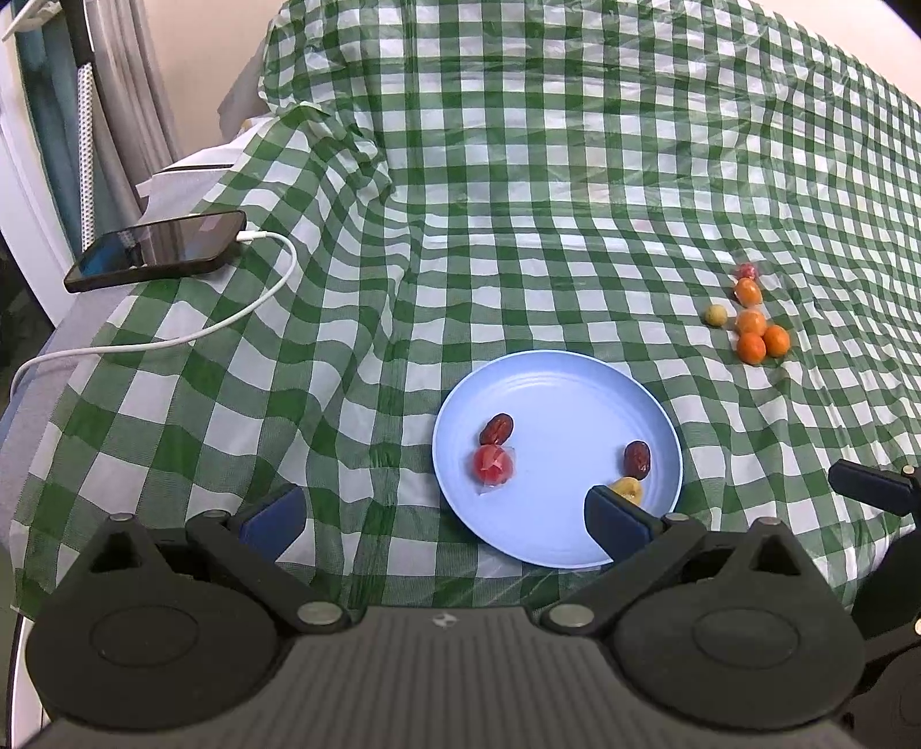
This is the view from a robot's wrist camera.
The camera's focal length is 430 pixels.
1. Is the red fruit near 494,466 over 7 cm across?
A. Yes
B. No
B
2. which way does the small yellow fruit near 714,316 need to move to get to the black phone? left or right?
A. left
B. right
A
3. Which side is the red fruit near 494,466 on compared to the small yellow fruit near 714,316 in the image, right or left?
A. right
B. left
B
